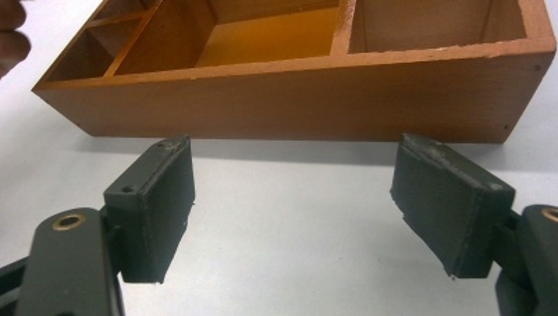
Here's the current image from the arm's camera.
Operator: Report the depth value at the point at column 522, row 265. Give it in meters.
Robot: about 0.061 m
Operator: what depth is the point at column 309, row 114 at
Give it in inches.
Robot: about 5.8 in
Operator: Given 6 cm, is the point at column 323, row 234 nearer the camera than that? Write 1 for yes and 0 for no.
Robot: 0
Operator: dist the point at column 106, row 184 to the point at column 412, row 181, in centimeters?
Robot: about 18.3 cm
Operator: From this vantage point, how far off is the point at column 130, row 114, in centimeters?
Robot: about 18.2 cm
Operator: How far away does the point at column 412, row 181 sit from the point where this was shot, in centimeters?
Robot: about 8.9 cm
